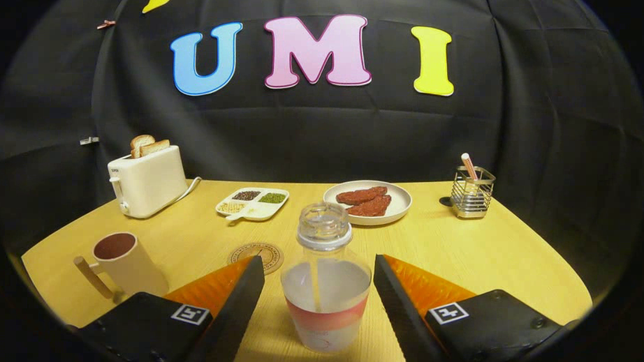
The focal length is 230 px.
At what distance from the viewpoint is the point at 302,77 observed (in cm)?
68.2

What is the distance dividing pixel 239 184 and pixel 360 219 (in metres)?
0.439

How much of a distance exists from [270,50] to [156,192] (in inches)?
24.62

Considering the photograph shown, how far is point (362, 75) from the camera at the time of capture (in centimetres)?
67.2

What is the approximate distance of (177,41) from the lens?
621 millimetres

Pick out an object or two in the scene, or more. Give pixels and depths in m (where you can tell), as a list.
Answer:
- bottle (325, 279): 0.129 m
- cup (125, 264)
- coaster (262, 252)
- desk (499, 256): 0.284 m

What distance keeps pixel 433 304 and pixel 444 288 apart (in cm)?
1.7

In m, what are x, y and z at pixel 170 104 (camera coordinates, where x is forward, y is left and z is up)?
(0.716, 0.604, 0.334)

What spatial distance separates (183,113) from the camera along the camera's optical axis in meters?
0.729

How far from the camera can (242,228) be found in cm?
43.2

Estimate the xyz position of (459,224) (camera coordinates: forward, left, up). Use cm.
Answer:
(40.2, -28.2, -10.8)

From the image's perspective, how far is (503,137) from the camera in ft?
2.399

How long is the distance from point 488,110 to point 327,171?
2.323ft

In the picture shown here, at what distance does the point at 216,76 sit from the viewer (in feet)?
2.232

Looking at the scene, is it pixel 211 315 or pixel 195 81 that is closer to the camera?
pixel 211 315

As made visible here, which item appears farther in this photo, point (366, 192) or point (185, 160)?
point (185, 160)

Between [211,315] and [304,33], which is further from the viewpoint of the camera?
[304,33]

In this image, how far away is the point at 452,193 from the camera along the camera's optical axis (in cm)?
48.9
